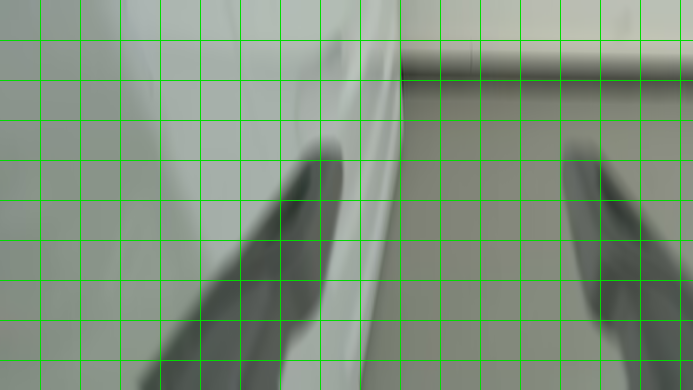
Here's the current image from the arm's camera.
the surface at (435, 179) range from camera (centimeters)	69.7
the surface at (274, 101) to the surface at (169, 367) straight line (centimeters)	17.9
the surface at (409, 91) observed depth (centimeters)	83.5
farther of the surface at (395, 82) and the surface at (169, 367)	surface at (395, 82)
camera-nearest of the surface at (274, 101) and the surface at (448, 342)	surface at (274, 101)
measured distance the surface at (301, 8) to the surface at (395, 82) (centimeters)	40.7
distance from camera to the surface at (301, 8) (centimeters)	27.8
